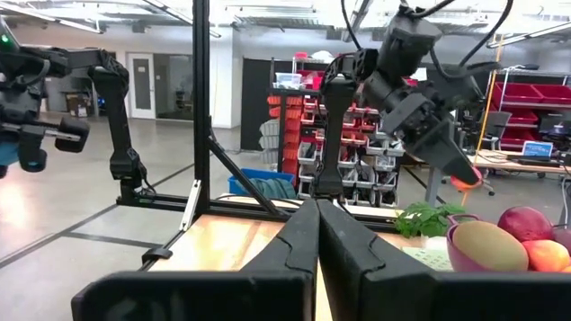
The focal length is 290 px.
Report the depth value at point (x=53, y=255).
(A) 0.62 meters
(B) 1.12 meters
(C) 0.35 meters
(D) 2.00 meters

D

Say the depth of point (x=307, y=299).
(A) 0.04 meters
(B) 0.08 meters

A

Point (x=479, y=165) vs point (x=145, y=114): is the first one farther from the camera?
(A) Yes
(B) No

B

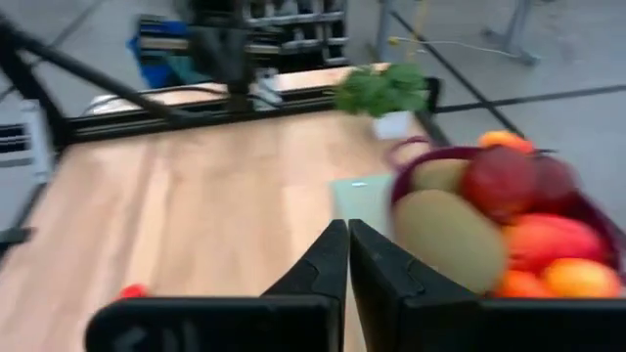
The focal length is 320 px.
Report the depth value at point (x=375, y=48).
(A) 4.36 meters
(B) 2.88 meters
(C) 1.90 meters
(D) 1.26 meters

B

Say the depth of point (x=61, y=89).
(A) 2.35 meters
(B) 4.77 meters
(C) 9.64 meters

A

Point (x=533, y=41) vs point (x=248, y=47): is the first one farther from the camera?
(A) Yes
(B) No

A

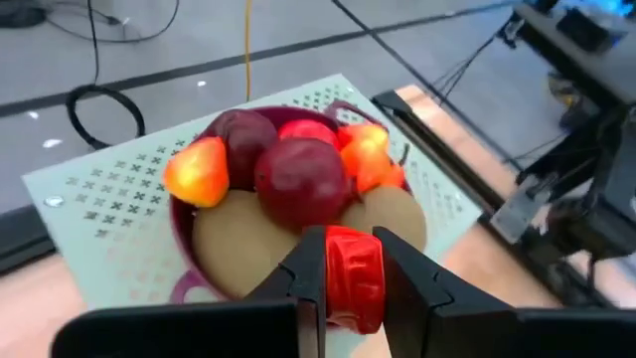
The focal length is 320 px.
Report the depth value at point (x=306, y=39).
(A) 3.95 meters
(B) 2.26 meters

B

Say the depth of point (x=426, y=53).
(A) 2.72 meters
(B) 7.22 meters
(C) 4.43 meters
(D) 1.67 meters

A

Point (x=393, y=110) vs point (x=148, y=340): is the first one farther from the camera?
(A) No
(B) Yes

B

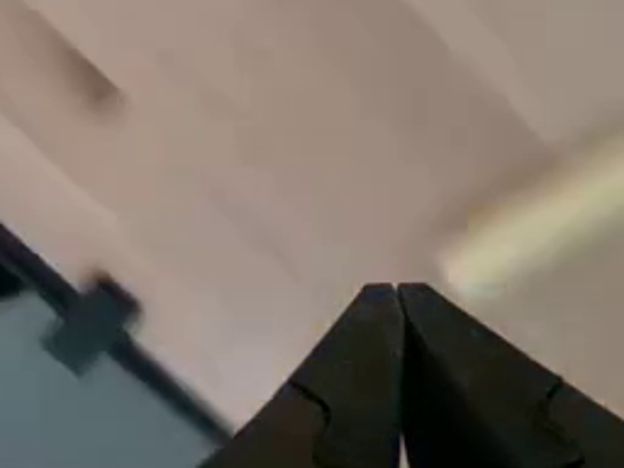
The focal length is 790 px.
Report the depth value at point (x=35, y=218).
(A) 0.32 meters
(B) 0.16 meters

A

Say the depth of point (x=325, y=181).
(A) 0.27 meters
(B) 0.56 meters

A

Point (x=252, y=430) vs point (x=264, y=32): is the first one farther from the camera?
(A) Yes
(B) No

B

